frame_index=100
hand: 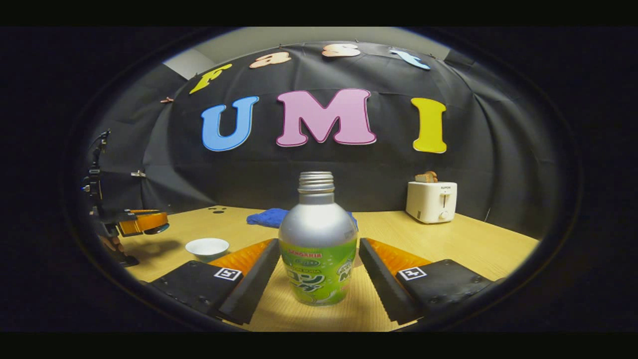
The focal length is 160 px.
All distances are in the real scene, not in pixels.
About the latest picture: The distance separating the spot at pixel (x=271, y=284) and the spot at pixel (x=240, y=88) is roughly 823 mm.
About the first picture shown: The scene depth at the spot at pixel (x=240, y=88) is 544 mm.
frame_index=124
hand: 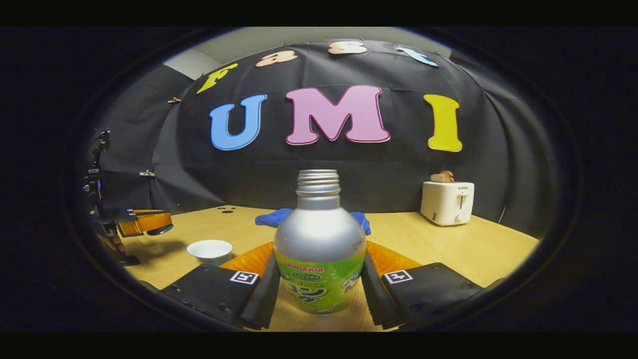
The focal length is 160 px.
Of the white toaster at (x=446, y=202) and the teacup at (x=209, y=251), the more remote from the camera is the white toaster.
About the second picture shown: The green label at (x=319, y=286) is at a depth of 92 mm.
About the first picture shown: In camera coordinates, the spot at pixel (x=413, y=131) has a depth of 529 mm.
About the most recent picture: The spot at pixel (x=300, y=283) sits 93 mm from the camera.
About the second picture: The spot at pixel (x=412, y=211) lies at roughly 572 mm from the camera.
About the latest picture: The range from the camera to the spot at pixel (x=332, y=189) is 102 mm.
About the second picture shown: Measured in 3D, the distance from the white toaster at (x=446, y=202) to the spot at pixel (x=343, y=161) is 394 mm.
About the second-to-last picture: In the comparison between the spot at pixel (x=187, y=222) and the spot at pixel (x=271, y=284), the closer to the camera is the spot at pixel (x=271, y=284).
